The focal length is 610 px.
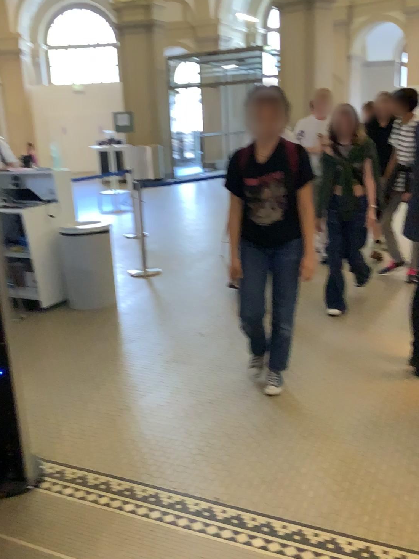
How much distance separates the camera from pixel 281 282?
11.0 ft

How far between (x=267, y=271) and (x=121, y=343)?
145 centimetres

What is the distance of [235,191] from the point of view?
3261 millimetres

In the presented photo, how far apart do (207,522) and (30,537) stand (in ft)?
2.27

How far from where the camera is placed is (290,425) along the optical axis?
3.09m

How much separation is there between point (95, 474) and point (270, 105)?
6.42 ft

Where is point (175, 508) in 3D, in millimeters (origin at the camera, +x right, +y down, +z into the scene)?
(-138, 936, 2457)

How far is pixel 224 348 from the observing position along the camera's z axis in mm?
4185

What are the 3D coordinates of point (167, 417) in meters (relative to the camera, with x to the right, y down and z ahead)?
(-0.23, 0.74, 3.23)

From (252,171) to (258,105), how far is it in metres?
0.33

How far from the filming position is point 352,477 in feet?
8.59

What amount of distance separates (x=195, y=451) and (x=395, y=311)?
2.48 meters

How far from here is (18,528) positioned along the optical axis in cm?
236

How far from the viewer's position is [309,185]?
3584 mm

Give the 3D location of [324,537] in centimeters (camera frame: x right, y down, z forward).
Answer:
(43, 96, 225)

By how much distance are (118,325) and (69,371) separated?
0.88 m

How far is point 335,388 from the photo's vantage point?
3484mm

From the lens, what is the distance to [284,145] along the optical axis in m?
3.17
